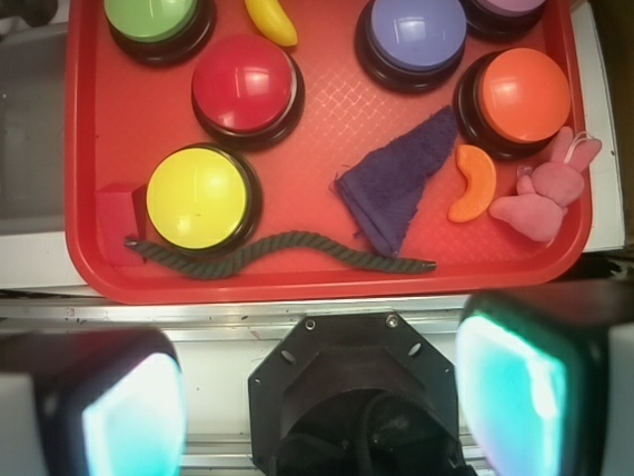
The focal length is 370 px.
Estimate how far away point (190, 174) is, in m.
0.252
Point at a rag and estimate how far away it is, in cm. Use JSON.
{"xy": [398, 184], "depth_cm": 27.5}
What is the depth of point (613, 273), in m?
0.298
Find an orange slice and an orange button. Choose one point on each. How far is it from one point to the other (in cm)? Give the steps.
Orange slice: pixel (473, 181), depth ≈ 27.9 cm
Orange button: pixel (522, 96), depth ≈ 25.9 cm
Difference across the image ≈ 6.8 cm
Depth difference = 27.9 − 25.9 = 2.0 cm
Straight-line distance = √(difference across the image² + depth difference²) = √(6.8² + 2.0²) = 7.1 cm
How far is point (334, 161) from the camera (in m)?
0.286
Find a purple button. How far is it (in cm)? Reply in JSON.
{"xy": [417, 26], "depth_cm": 25.9}
